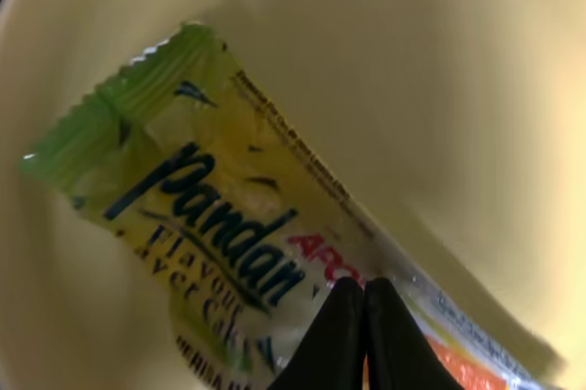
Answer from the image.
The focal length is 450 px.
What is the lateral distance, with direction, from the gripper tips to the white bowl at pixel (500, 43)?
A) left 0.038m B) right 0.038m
B

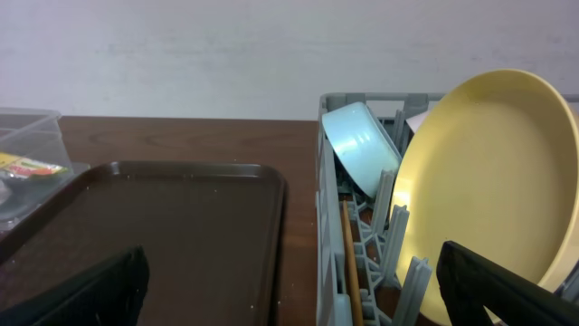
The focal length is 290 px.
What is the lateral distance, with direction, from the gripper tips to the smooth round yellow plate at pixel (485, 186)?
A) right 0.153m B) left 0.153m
A

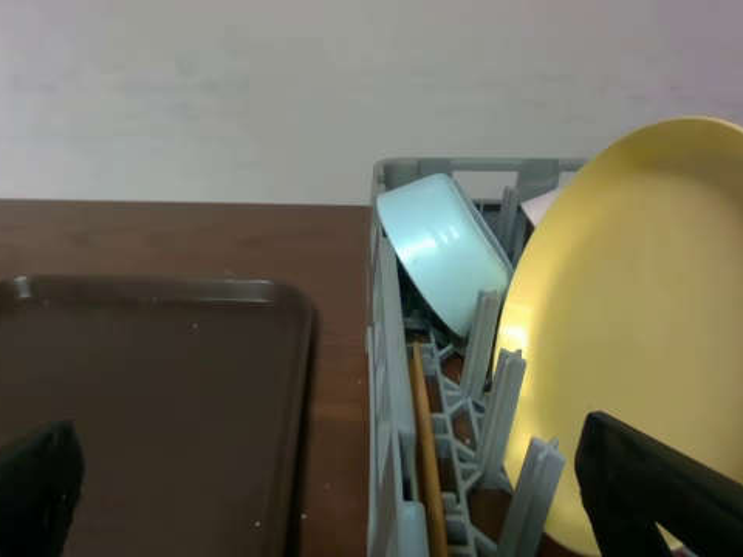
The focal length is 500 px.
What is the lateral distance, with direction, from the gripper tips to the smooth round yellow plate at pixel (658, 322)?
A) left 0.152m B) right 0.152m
B

